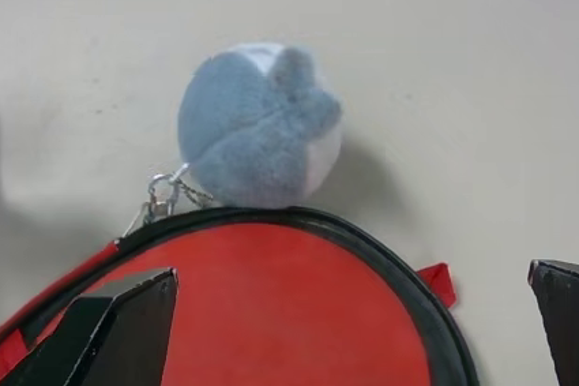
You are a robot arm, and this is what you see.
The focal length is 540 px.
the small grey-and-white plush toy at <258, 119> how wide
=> Approximately 70 mm.
